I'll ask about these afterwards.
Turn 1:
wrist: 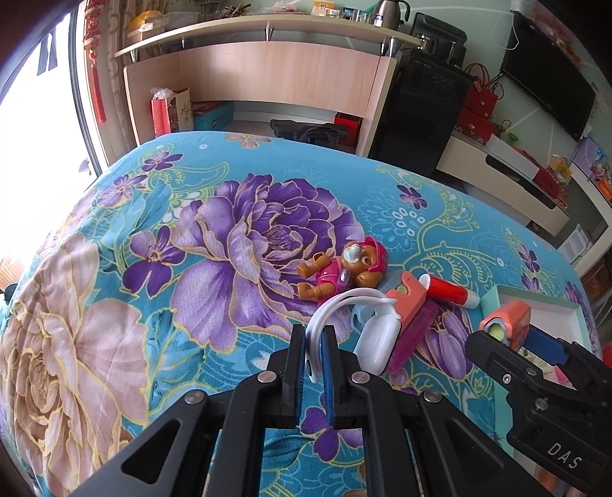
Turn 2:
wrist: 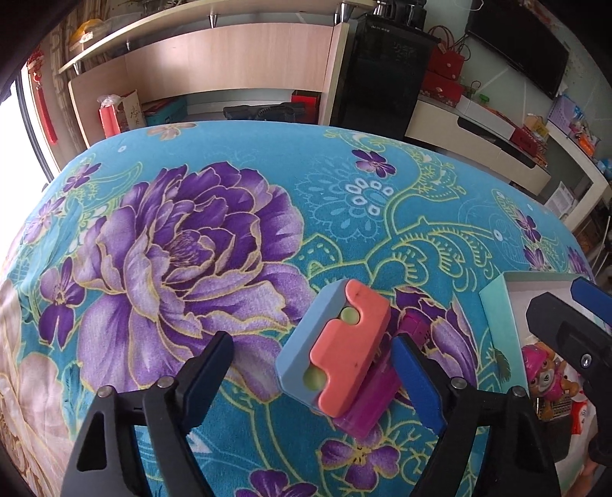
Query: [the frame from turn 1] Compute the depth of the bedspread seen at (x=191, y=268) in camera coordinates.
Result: Roughly 7 in.
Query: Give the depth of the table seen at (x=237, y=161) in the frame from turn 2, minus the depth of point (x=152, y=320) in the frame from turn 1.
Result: 2 in.
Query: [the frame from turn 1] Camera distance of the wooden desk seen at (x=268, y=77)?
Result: Roughly 38 in.
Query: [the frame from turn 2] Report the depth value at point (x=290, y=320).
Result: Roughly 5 in.
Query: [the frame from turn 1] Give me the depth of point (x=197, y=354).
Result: Roughly 6 in.
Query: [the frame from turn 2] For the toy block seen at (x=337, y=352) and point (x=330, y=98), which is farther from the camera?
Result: Point (x=330, y=98).
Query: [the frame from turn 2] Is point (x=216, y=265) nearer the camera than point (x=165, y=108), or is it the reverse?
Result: Point (x=216, y=265).
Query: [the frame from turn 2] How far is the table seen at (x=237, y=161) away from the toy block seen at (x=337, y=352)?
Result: Roughly 7 in.
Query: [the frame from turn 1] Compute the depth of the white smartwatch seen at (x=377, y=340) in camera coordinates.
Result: Roughly 5 in.
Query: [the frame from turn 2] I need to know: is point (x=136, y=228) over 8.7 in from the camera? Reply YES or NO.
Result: NO.
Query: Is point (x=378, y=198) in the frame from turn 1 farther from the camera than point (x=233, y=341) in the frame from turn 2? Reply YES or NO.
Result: YES.
